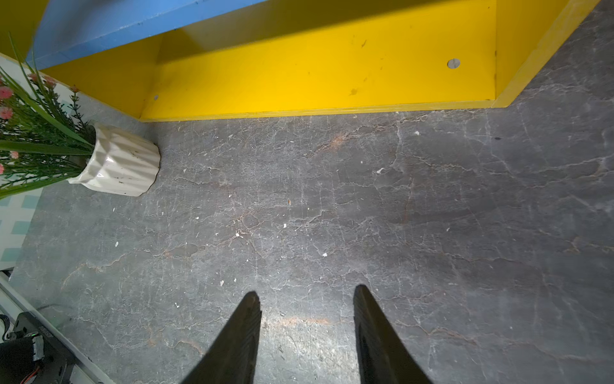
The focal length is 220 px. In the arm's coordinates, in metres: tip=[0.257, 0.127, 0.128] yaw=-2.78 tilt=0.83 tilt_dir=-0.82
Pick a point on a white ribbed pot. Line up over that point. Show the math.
White ribbed pot: pixel (122, 167)
Going straight down, the gripper lands at: (351, 280)
Error right in the image ~ -0.298 m
Error up in the image ~ 0.126 m
Image right, in the arm's axes = (cos(yaw), sin(yaw)) = (cos(-2.78), sin(-2.78)) = (-0.935, -0.354)
Image up, in the arm's axes = (-sin(yaw), cos(yaw)) = (0.354, -0.935)
Move = error right * image right + error up * image up = -0.298 * (-0.935, -0.354) + 0.126 * (0.354, -0.935) = (0.323, -0.012) m
New position = tip + move = (0.257, 0.127) + (0.323, -0.012) = (0.580, 0.115) m
Length of the move = sqrt(0.323**2 + (-0.012)**2) = 0.323 m
Lined up already (within 0.02 m)? 0.323 >= 0.02, so no
